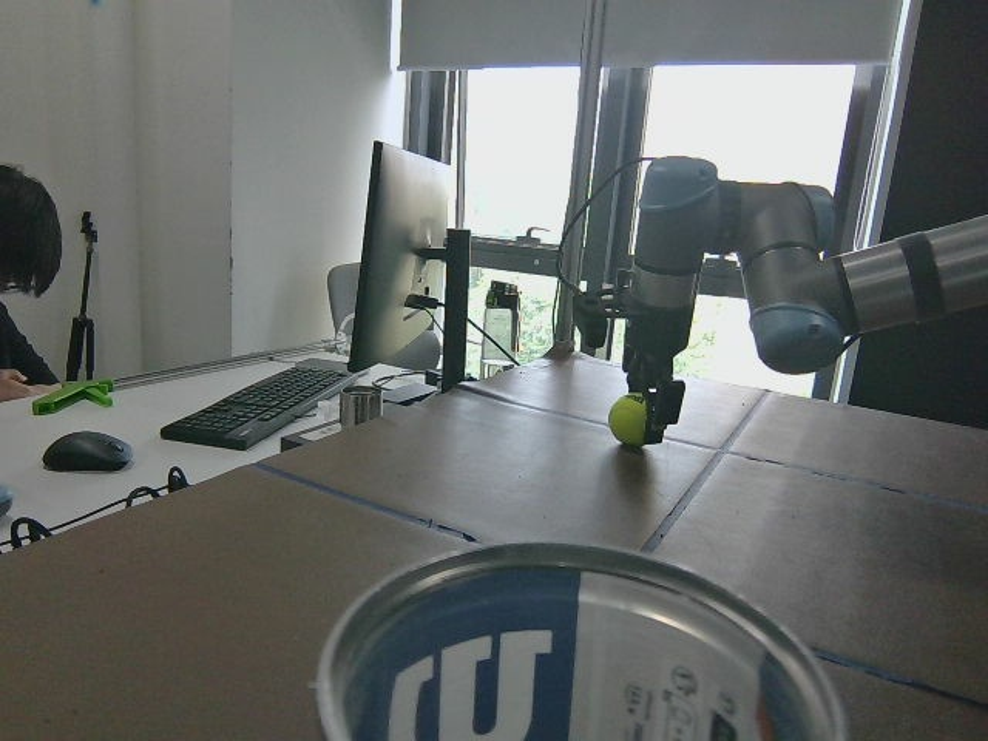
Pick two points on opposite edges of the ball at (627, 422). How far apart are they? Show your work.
Physical size ≈ 6.0 cm
Opposite edges: (627, 394), (627, 443)
Size in pixels = 443 - 394 = 49 px
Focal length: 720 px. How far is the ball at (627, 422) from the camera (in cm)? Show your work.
Distance = focal length · physical size / size in pixels = 720 · 6.0 / 49 = 88.2 cm
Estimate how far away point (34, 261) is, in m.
1.233
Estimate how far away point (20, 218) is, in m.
1.207
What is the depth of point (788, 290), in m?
0.679
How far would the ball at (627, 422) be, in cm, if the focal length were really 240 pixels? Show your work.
Distance = focal length · physical size / size in pixels = 240 · 6.0 / 49 = 29.4 cm
